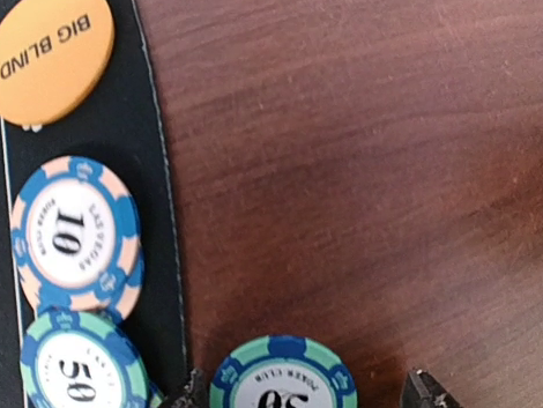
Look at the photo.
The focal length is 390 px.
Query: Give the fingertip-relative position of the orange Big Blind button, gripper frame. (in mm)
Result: 78 millimetres left, 85 millimetres up and 41 millimetres forward.
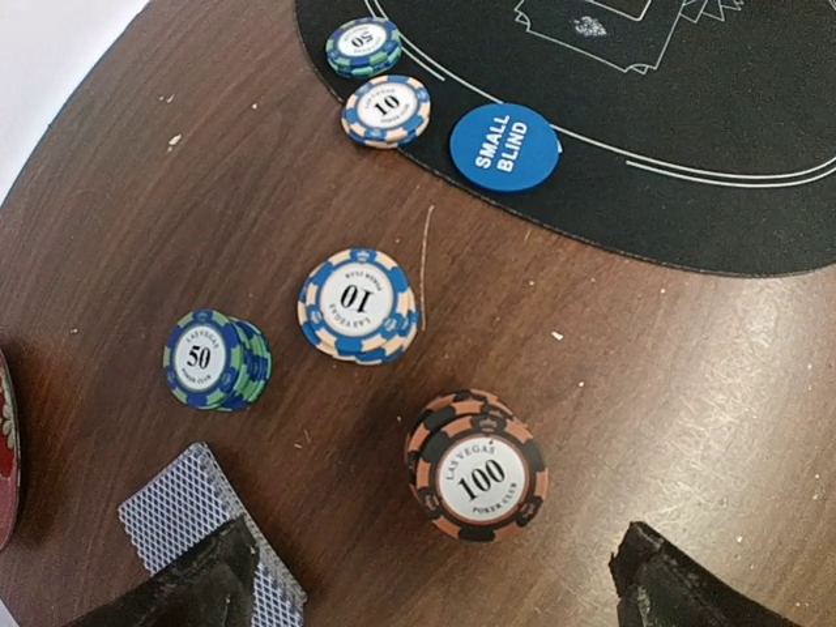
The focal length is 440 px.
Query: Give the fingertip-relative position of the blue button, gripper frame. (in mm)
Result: 31 millimetres right, 83 millimetres up and 136 millimetres forward.
